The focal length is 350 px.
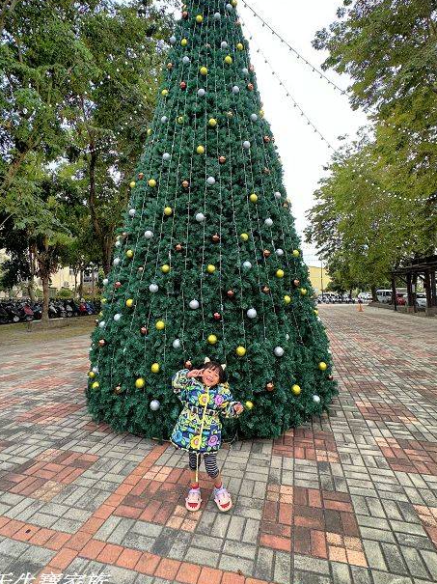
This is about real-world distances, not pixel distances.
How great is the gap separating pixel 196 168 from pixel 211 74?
4.23ft

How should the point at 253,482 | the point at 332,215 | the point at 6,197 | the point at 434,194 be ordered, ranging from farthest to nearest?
the point at 332,215
the point at 434,194
the point at 6,197
the point at 253,482

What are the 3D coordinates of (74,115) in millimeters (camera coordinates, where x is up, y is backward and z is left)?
(6340, -12249, 5141)

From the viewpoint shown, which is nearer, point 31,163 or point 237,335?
point 237,335

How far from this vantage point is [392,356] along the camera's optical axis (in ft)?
27.9

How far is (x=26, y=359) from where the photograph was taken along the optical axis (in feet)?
29.5

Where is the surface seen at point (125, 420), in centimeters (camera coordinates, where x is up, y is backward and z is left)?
(-138, -392, 100)

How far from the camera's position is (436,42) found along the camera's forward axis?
24.5ft

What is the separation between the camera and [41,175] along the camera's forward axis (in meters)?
11.8

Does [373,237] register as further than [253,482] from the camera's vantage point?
Yes

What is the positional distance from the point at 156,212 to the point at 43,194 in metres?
12.4

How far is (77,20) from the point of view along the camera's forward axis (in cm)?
1036

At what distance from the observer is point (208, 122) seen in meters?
4.02

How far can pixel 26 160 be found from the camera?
11.3 metres

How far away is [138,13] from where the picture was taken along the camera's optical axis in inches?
474

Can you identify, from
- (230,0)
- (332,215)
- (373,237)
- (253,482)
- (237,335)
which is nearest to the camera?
(253,482)

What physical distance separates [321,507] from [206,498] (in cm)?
87

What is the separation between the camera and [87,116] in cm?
1362

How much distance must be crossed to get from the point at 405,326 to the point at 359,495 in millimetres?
13989

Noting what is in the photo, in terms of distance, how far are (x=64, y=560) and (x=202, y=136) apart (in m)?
3.94

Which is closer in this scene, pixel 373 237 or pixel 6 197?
pixel 6 197

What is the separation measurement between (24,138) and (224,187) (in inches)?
337

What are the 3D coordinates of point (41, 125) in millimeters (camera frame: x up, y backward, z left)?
(4710, -9641, 4961)
